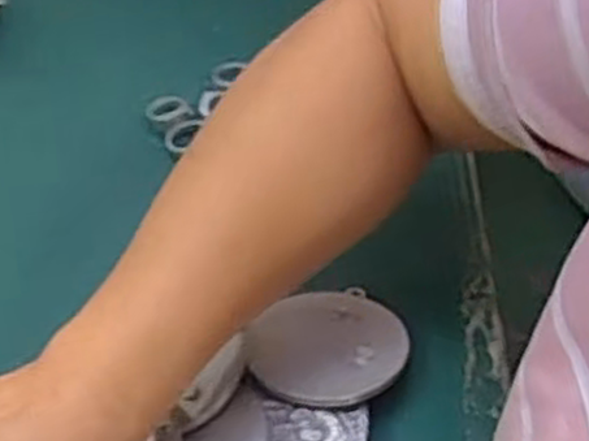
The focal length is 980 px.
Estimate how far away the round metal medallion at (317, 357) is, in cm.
44.5
